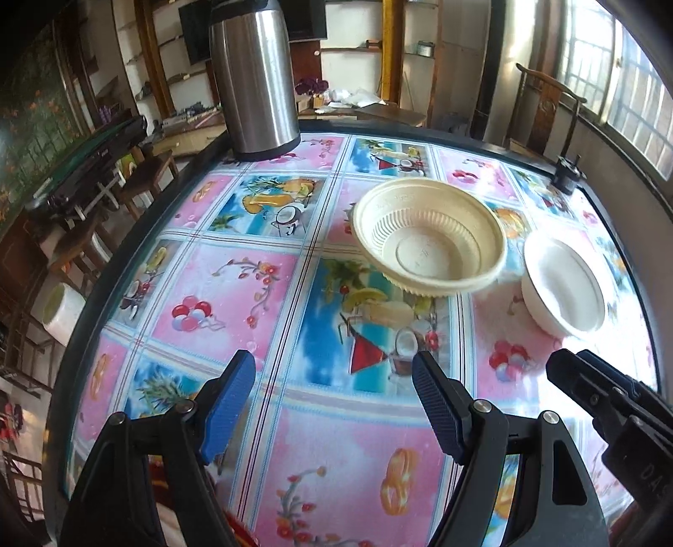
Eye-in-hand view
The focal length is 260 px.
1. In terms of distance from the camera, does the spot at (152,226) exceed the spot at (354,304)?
yes
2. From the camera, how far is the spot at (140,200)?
approximately 1.491 m
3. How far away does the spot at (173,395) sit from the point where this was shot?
approximately 0.174 m
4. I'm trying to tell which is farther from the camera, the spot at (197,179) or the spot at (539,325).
the spot at (197,179)
